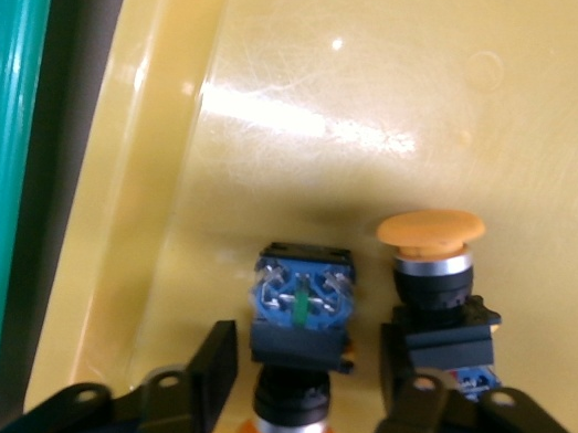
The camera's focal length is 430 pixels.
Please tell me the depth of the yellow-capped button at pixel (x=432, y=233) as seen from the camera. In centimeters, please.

The camera is 15.4 centimeters from the yellow-capped button at pixel (x=432, y=233).

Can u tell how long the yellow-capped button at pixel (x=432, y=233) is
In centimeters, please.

I make the yellow-capped button at pixel (x=432, y=233) about 3.9 centimeters.

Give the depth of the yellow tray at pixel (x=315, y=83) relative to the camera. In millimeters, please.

Depth: 172 millimeters.

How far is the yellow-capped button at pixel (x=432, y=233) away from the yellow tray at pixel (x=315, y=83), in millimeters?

Around 75 millimeters.

